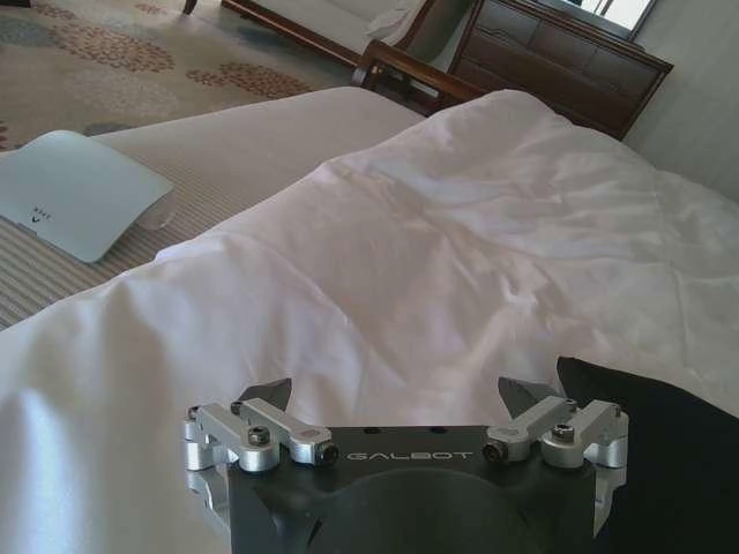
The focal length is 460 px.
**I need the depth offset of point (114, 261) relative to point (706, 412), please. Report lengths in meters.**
Around 0.174m.

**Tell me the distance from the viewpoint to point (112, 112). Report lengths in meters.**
Around 1.748m.

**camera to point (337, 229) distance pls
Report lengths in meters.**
Around 0.405m.

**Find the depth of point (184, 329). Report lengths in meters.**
Around 0.268m.

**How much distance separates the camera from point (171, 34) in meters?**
Around 2.638m.

